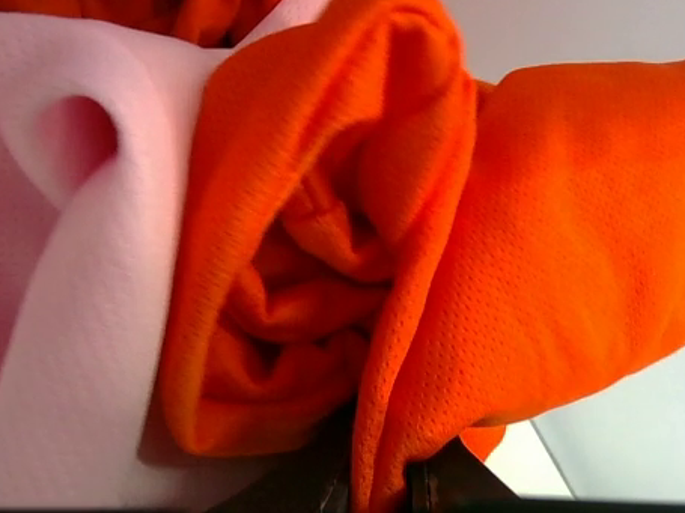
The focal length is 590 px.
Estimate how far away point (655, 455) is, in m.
0.584
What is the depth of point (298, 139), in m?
0.099
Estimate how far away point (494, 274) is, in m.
0.109
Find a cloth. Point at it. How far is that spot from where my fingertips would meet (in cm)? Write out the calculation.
Where the fingertips would meet: at (389, 409), depth ≈ 14.9 cm
Cloth: at (467, 253), depth ≈ 10.9 cm
Ahead = object depth − fingertip depth = 10.9 − 14.9 = -4.0 cm
Right of the fingertips ≈ 1.6 cm
Down from the fingertips ≈ -3.3 cm
Total distance = √(ahead² + right² + down²) = √((-4.0)² + 1.6² + (-3.3)²) = 5.4 cm
